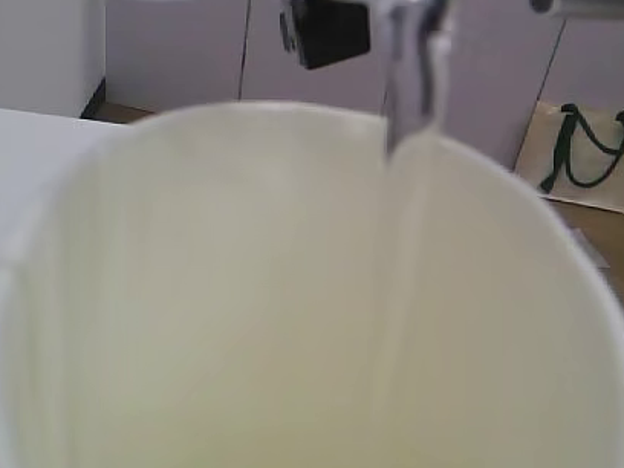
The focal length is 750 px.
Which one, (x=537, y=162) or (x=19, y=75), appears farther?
(x=537, y=162)

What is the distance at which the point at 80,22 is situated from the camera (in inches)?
69.06

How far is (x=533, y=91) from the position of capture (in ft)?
7.12

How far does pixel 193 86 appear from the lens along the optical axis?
86.36 inches

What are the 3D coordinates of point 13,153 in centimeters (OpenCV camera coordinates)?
(-17.5, -4.7, 43.2)

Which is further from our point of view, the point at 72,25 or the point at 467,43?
the point at 467,43

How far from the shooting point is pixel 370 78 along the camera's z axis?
2.16 metres

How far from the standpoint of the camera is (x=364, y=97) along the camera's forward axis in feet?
7.20

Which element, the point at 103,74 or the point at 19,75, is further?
the point at 103,74

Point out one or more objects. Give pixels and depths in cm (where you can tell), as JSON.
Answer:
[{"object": "bag", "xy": [585, 155], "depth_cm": 222.2}, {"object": "cup", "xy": [302, 369]}]

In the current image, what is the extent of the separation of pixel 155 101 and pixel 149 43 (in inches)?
6.85

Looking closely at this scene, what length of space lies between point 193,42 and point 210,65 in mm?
80

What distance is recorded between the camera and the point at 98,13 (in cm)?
193.2

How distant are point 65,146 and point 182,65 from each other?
69.86 inches

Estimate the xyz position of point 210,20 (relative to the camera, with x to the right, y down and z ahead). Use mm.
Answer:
(-283, -592, 2090)

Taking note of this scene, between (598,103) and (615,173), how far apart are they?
209 millimetres

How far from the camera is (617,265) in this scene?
2007 mm

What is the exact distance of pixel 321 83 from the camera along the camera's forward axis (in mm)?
2176
